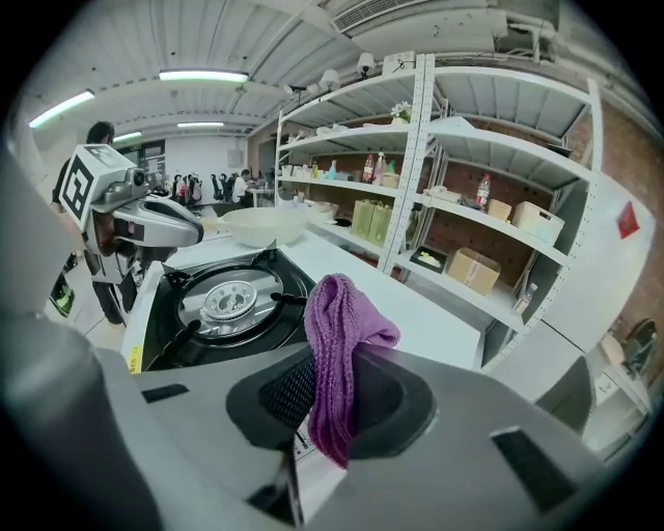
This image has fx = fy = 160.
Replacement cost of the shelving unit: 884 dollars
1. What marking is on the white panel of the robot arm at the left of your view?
A black-and-white square marker
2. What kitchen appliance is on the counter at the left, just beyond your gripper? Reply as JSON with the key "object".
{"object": "gas stove"}
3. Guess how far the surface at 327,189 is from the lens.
227.5 cm
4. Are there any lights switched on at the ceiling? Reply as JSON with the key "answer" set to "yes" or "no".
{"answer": "yes"}
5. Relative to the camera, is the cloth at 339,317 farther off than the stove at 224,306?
no
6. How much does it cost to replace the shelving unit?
Replacing the shelving unit costs 884 dollars.
